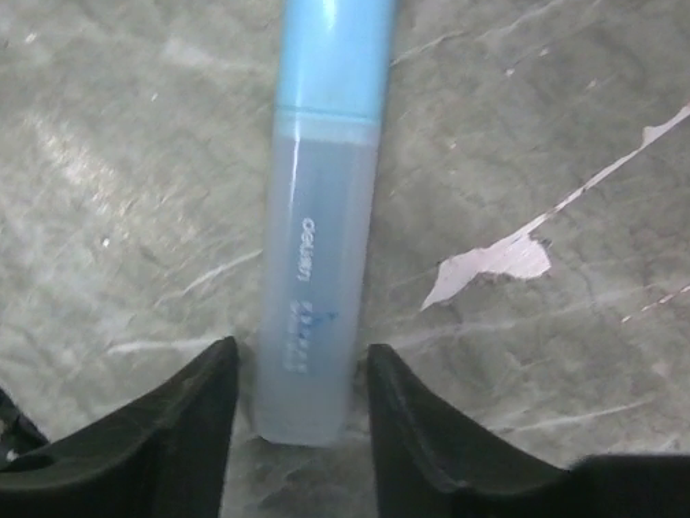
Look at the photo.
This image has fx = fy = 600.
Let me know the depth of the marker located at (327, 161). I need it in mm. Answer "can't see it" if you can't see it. 129
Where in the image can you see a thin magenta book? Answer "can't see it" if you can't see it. can't see it
